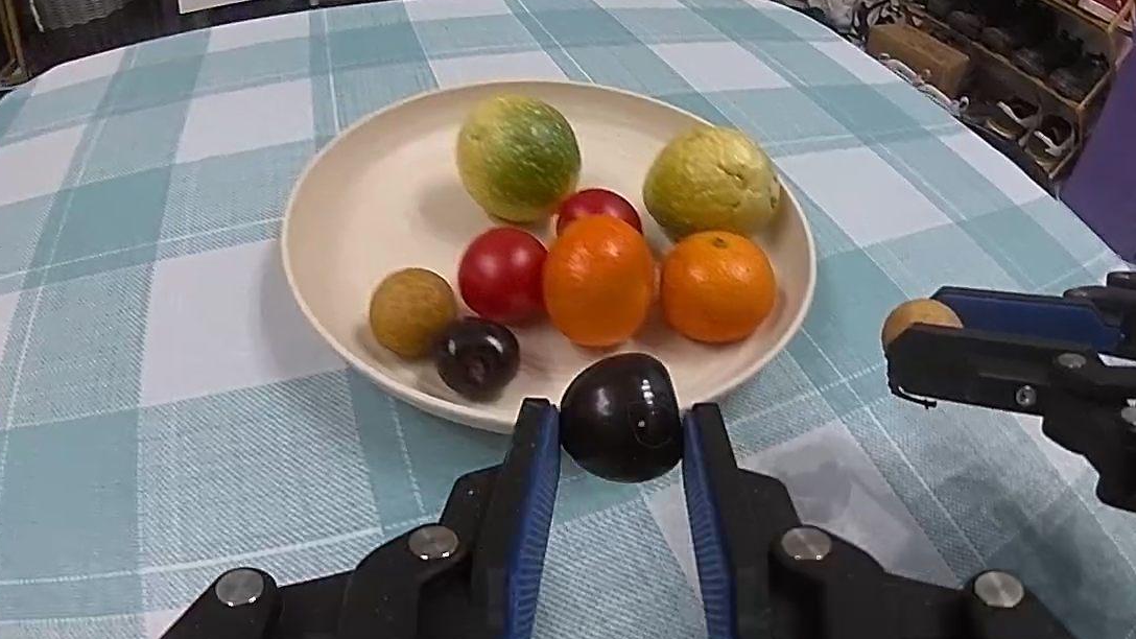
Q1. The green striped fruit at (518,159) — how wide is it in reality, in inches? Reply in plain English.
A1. A gripper closing on the green striped fruit at (518,159) needs an opening of about 1.9 in.

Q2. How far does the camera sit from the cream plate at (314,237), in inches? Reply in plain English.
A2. From where the picture was taken, the cream plate at (314,237) is about 8.5 in away.

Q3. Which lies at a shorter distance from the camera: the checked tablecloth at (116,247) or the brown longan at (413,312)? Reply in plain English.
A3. Weighing the checked tablecloth at (116,247) against the brown longan at (413,312) for camera distance, the nearer is the brown longan.

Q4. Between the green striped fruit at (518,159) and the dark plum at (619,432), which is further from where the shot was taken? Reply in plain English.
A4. Of the dark plum at (619,432) and the green striped fruit at (518,159), the one farther from the camera is the green striped fruit.

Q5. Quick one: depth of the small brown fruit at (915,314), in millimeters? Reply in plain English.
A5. The small brown fruit at (915,314) appears at a camera distance of 161 mm.

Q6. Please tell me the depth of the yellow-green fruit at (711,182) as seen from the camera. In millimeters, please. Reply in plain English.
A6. From where the picture was taken, the yellow-green fruit at (711,182) is about 229 mm away.

